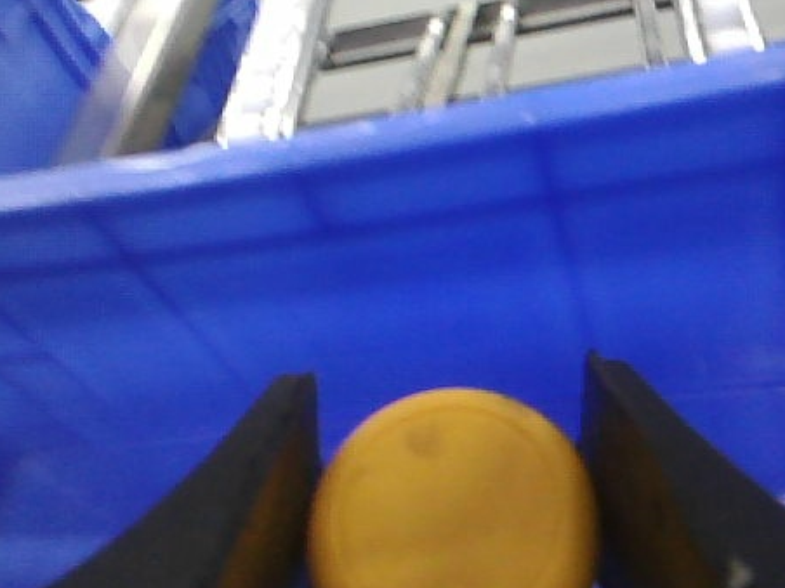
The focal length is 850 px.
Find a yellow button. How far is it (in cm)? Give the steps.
Position in the image: (457, 517)
Endpoints: (313, 511), (594, 511)
Apparent span = 594 - 313 = 281 px
Physical span ≈ 3.3 cm
Distance from the camera = focal length × physical span / apparent span = 850 × 3.3 / 281 = 10.0 cm
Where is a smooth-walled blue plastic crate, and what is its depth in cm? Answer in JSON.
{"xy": [761, 228], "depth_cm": 25.0}
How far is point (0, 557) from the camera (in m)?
0.36
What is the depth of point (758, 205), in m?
0.24
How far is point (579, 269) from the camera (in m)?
0.27
